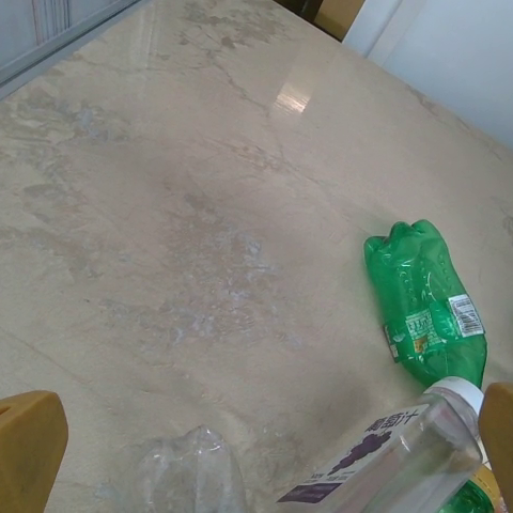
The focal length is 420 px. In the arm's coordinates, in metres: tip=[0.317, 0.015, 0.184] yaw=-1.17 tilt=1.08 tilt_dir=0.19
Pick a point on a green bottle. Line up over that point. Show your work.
Green bottle: at (432, 321)
Going straight down, the gripper lands at: (153, 476)
Gap right in the picture ≈ 0.181 m
Gap up in the picture ≈ 0.106 m
Picture right, in the arm's axes = (cos(yaw), sin(yaw)) = (cos(-1.17), sin(-1.17)) = (0.390, -0.921)
Picture up, in the arm's axes = (-sin(yaw), cos(yaw)) = (0.921, 0.390)
Move = gap right · picture right + gap up · picture up = 0.181 · (0.390, -0.921) + 0.106 · (0.921, 0.390) = (0.168, -0.125) m
Goal = tip + move = (0.317, 0.015) + (0.168, -0.125) = (0.485, -0.110) m
Length of the move = √(0.168² + (-0.125)²) = 0.209 m
Lined up to begin with (within 0.02 m)? 0.209 ≥ 0.02, so no
